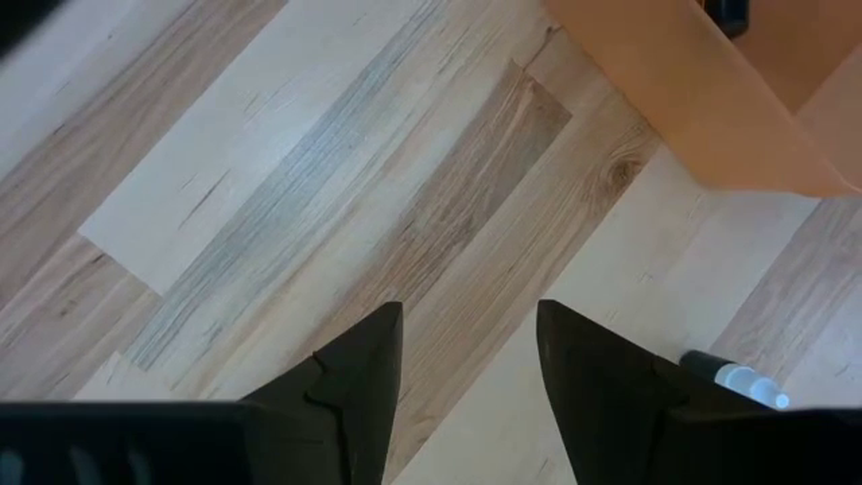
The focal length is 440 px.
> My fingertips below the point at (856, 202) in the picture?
yes
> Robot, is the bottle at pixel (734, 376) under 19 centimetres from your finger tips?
yes
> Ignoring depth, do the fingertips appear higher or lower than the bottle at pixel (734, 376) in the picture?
higher
